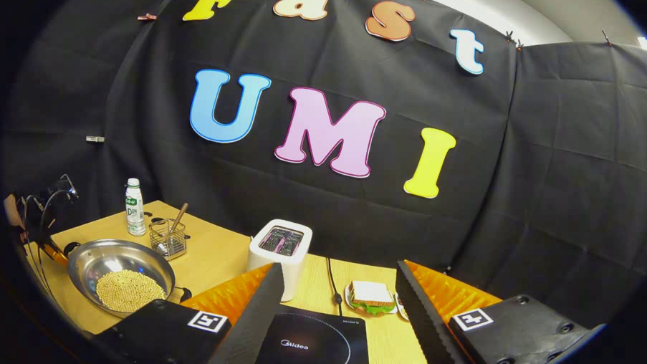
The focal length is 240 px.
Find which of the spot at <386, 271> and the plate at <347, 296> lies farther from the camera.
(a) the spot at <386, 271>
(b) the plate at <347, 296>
a
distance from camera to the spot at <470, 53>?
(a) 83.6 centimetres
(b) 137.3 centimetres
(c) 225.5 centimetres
a
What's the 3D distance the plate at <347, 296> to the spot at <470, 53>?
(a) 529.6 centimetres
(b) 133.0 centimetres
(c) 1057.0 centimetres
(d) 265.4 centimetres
b
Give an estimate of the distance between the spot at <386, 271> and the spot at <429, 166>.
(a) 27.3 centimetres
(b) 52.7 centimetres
b
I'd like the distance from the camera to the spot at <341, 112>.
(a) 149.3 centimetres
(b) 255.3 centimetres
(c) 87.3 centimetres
c
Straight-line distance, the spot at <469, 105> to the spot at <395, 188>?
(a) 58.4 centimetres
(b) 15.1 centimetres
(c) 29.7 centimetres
a
